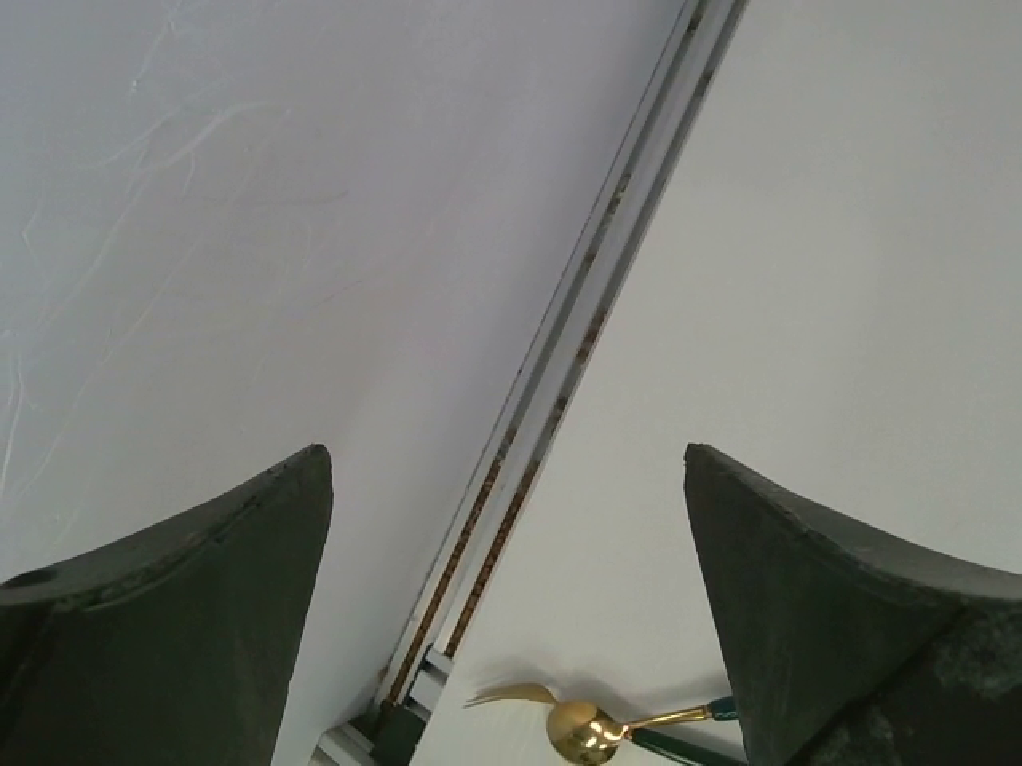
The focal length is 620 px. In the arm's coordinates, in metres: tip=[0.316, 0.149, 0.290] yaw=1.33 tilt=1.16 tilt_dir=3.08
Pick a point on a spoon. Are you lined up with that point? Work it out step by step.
Spoon: at (586, 738)
Spot straight below the gripper: (678, 511)
Error right in the image: about -0.063 m
Error up in the image: about -0.136 m
Image right, in the arm's axes = (cos(yaw), sin(yaw)) = (cos(1.33), sin(1.33)) = (0.238, 0.971)
Image up, in the arm's axes = (-sin(yaw), cos(yaw)) = (-0.971, 0.238)
Move = error right * image right + error up * image up = -0.063 * (0.238, 0.971) + (-0.136) * (-0.971, 0.238) = (0.117, -0.094) m
Target = tip + move = (0.316, 0.149) + (0.117, -0.094) = (0.433, 0.055) m
Length of the move = sqrt(0.117^2 + (-0.094)^2) = 0.150 m
Lined up (within 0.02 m)? 0.150 >= 0.02, so no
